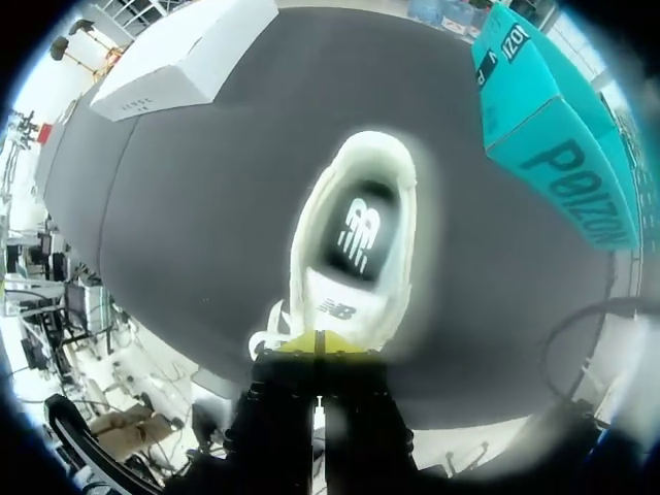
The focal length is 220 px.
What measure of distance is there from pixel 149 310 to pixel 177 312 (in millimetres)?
74

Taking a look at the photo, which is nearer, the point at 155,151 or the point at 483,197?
the point at 483,197

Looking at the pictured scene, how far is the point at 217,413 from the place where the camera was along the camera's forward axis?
699mm

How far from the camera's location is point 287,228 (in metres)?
0.23

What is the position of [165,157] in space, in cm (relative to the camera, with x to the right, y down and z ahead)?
(-24.5, -14.4, 25.0)

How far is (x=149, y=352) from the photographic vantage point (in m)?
1.10

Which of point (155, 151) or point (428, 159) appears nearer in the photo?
point (428, 159)

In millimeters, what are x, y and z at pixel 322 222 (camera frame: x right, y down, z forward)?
(-1, -21, 161)

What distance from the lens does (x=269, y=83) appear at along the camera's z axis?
0.23 meters

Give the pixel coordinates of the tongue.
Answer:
[335,307]

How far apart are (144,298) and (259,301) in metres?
0.21

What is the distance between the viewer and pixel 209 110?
9.57 inches

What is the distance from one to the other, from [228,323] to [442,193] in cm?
29.6

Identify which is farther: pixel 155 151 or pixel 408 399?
pixel 155 151

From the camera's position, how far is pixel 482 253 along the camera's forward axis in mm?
210

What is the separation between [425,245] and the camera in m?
0.22

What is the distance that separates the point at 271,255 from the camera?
232 millimetres

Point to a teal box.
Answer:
(547,135)

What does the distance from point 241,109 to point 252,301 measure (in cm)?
25.2
